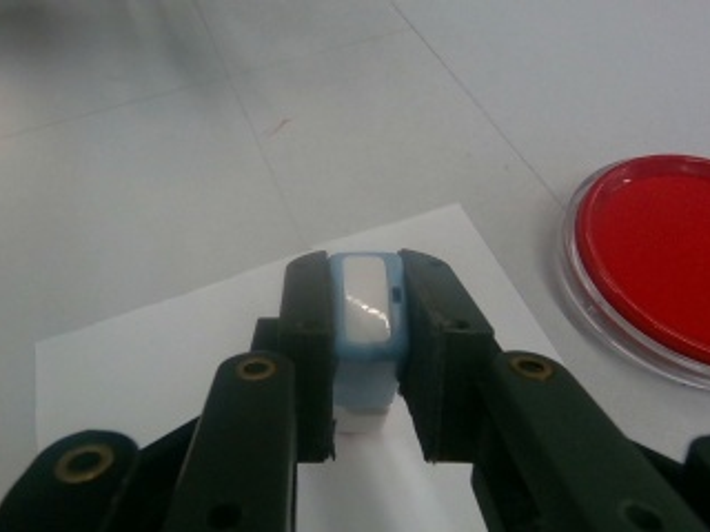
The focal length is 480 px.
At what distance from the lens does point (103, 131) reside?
0.193 metres

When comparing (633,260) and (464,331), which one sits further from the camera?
(633,260)

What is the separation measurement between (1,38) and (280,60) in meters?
0.142

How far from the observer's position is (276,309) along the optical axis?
152 mm

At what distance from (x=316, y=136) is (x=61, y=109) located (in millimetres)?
113

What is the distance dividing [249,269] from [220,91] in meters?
0.093

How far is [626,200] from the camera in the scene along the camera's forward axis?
163mm

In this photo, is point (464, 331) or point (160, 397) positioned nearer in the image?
point (464, 331)

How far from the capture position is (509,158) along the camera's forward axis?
0.190 m

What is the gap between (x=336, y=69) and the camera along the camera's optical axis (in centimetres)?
21.6

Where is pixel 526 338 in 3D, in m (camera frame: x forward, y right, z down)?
(0.151, 0.052, 0.022)

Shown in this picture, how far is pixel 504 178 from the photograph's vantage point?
18.4cm

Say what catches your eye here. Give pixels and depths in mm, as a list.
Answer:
- blue stamp (364, 318): 89 mm

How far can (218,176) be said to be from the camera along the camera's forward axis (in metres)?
0.181

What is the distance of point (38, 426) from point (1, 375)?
2.2cm

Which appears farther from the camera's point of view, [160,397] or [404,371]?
[160,397]

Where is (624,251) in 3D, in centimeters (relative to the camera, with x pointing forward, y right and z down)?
(15.3, 8.2, -0.4)

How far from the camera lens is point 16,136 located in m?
0.191
